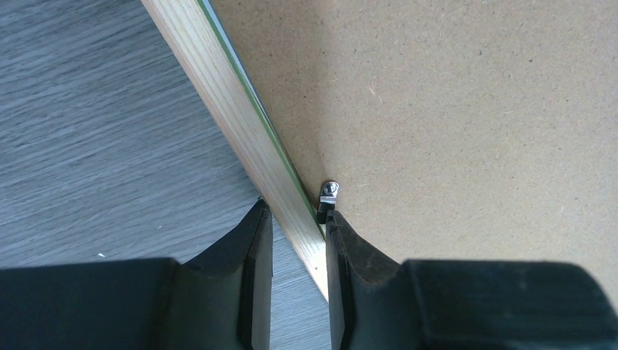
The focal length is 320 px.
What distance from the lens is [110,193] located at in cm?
14.3

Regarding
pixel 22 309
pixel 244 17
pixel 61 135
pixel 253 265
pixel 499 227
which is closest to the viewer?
pixel 22 309

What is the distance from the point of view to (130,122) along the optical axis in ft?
0.417

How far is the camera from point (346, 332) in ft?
0.237

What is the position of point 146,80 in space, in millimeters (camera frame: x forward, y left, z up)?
(120, 62, 36)

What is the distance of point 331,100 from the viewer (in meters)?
0.125

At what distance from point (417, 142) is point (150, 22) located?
11.4 centimetres

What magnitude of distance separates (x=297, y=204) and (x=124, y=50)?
90 mm

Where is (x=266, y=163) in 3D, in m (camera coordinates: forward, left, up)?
(0.129, 0.017, 0.005)

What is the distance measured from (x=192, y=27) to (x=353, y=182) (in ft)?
0.299

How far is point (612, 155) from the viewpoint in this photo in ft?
0.515

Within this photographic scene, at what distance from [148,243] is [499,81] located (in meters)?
0.181

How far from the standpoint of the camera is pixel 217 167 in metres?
0.143

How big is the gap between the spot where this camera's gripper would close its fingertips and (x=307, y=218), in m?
0.004

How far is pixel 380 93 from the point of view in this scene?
4.94 inches

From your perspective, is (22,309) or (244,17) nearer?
(22,309)

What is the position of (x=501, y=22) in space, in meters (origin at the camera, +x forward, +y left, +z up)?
(0.116, -0.072, 0.057)

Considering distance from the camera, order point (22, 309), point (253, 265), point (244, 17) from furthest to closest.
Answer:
point (244, 17) > point (253, 265) > point (22, 309)

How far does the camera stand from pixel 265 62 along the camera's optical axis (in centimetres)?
11.4

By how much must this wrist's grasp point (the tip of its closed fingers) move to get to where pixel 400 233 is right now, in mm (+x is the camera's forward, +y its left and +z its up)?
(21, -53, -13)

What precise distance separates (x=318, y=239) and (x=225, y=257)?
7.5 centimetres

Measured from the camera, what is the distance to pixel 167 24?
9.9 centimetres

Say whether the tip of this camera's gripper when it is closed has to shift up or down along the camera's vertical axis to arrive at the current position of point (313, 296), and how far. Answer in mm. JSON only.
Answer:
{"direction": "down", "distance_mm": 59}

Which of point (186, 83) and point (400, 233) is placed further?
point (400, 233)

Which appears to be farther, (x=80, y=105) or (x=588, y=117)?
(x=588, y=117)

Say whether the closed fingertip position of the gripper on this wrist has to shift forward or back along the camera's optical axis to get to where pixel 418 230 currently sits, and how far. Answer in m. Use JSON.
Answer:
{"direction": "forward", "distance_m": 0.020}

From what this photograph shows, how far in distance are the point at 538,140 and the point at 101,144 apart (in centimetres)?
19.6
